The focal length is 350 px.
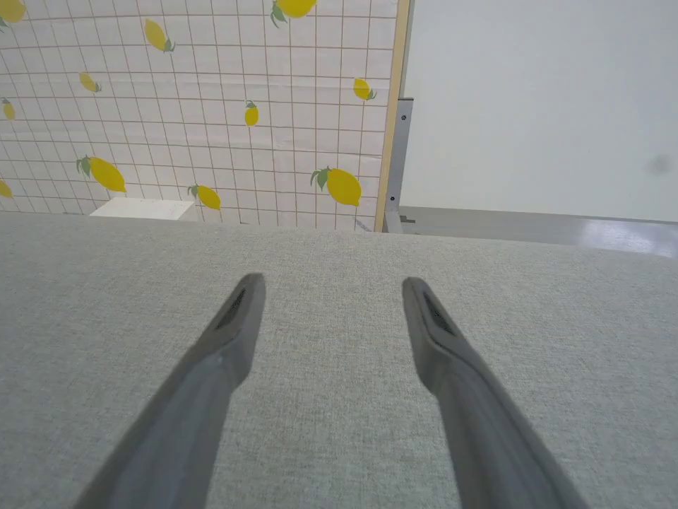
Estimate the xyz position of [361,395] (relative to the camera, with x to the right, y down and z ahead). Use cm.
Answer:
(1.1, 6.8, 16.9)

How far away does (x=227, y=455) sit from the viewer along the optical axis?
0.140 m

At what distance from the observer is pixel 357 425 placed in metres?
0.155

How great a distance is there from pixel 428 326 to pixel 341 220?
2.464 ft

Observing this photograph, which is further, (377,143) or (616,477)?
(377,143)

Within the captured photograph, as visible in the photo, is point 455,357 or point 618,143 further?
point 618,143

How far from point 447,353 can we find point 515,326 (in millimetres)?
167

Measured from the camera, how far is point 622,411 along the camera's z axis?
0.570ft

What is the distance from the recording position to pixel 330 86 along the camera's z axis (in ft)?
2.228

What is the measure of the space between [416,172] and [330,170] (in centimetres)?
27.6

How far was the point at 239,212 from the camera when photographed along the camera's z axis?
2.780 feet

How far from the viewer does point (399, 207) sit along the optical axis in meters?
0.995

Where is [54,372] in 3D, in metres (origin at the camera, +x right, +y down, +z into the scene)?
(-0.143, 0.060, 0.164)

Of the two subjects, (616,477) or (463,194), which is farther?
(463,194)

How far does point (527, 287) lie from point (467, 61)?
0.711 metres

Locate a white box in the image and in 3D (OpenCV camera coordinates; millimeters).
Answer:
(141, 206), at (-480, -116, 816)

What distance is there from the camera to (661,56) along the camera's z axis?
29.58 inches

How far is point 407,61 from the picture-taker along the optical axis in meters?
0.785

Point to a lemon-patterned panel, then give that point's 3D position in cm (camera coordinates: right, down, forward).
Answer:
(152, 106), at (-40.1, -31.8, 71.6)
